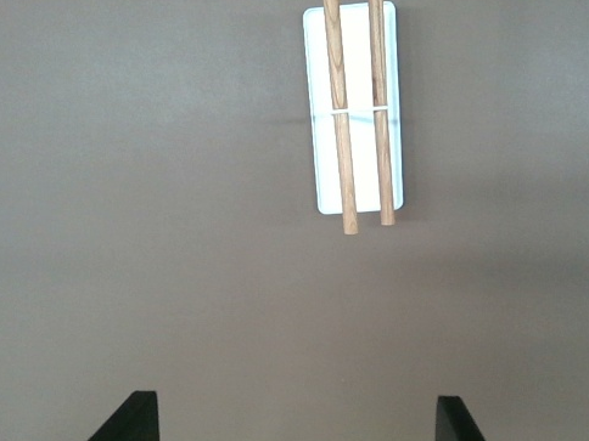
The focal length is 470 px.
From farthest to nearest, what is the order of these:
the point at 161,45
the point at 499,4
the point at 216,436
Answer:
the point at 216,436 > the point at 161,45 > the point at 499,4

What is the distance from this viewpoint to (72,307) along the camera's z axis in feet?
2.182

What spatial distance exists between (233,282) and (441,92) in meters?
0.356

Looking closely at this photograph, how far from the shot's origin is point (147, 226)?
63.1 centimetres

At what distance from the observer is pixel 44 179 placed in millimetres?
634

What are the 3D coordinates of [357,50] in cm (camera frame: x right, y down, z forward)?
(7.2, -19.4, 54.5)

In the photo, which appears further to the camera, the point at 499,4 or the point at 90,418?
the point at 90,418

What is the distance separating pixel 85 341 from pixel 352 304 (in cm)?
37.8

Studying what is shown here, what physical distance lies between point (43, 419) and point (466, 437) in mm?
759

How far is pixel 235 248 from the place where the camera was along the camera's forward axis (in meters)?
0.624

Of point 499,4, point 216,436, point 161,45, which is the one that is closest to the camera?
point 499,4

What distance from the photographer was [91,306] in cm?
66.2

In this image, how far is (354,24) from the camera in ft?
1.786

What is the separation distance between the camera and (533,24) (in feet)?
1.758

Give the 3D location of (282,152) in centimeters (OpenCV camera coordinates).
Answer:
(-1.4, -8.4, 59.4)

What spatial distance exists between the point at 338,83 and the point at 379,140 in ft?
0.245

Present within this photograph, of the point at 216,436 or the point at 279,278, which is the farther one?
the point at 216,436

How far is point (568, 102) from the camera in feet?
1.792

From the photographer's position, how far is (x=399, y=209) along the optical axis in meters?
0.592

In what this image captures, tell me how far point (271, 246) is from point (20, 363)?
1.344 ft

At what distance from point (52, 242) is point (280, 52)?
39.0cm

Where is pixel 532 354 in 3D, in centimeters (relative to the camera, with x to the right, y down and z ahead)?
(32.3, 18.1, 60.8)
